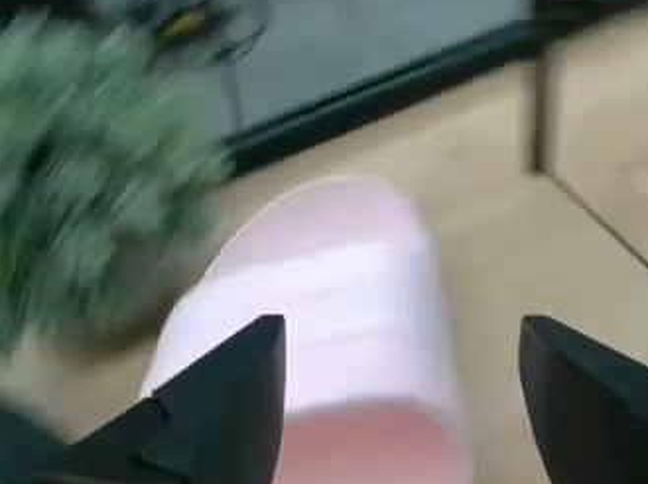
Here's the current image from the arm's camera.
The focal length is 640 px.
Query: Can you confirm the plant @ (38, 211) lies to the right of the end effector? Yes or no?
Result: No
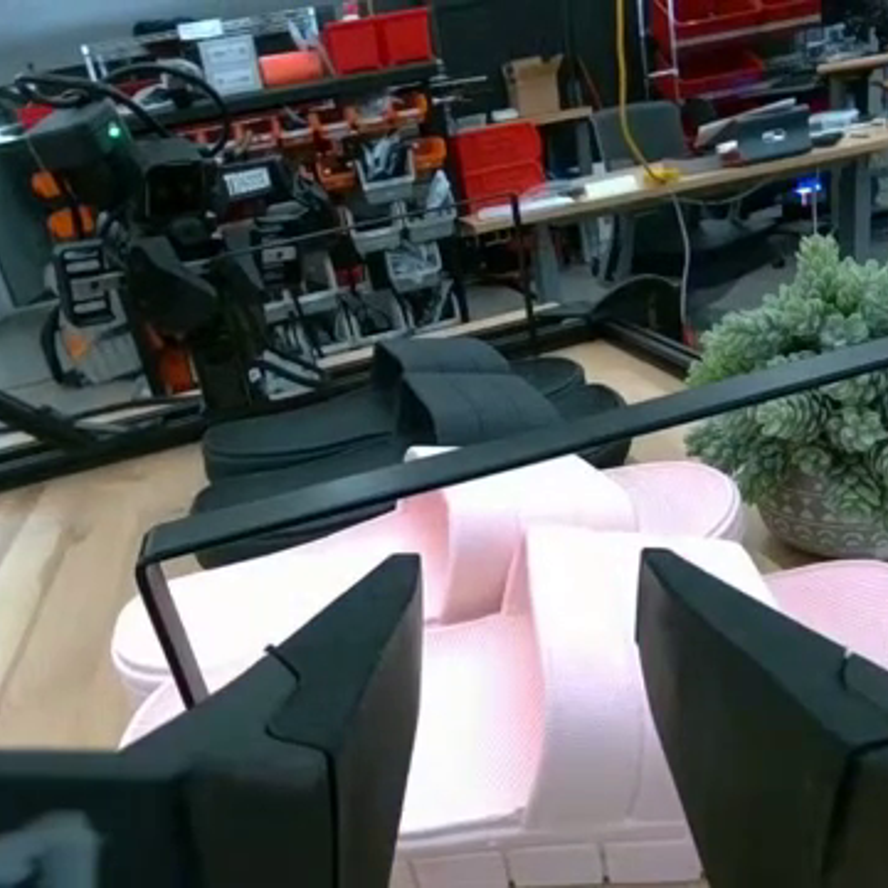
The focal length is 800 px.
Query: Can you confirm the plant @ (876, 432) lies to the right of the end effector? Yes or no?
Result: Yes
